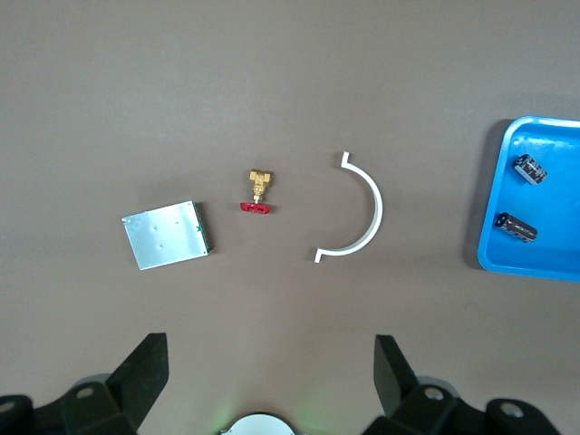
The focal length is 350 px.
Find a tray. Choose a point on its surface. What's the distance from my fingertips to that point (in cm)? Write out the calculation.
Where the fingertips would meet: pixel (270, 354), depth ≈ 16.4 cm
Tray: pixel (548, 206), depth ≈ 60.6 cm
Ahead = object depth − fingertip depth = 60.6 − 16.4 = 44.2 cm
Right of the fingertips ≈ 45.6 cm
Down from the fingertips ≈ -8.9 cm
Total distance = √(ahead² + right² + down²) = √(44.2² + 45.6² + (-8.9)²) = 64.1 cm
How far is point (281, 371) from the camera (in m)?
0.69
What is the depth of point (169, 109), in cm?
60.1
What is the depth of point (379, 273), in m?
0.65
